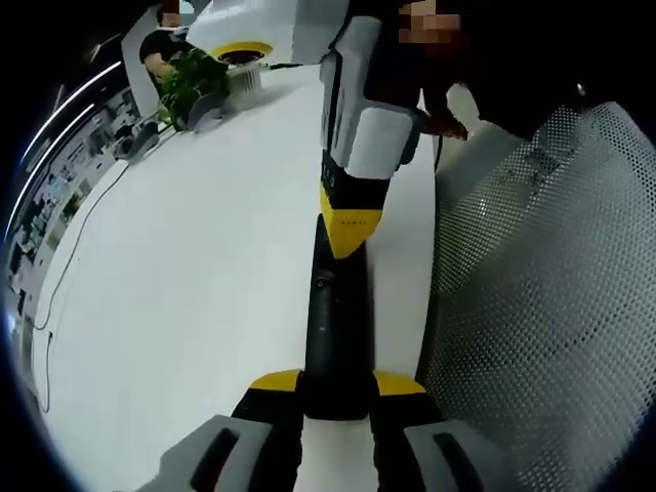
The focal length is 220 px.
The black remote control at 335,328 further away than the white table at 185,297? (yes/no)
no
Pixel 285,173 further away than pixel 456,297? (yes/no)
yes
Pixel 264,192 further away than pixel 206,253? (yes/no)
yes
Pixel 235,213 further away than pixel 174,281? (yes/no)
yes
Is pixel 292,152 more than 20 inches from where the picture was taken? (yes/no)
no
